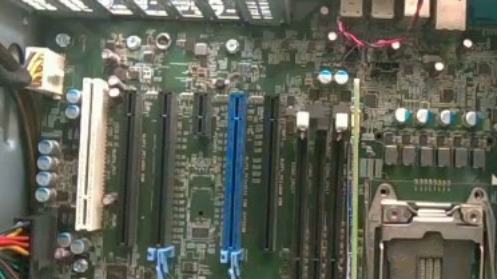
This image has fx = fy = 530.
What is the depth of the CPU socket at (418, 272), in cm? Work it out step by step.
True size ~ 7.5 cm
Endpoints: (367, 272), (492, 274)
Apparent size = sqrt((492 - 367)**2 + (274 - 272)**2) = 125 px
Distance from the camera = focal length * true size / apparent size = 530 * 7.5 / 125 = 31.8 cm
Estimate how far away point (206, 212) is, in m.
0.311
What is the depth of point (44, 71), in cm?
29.0
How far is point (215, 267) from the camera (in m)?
0.309
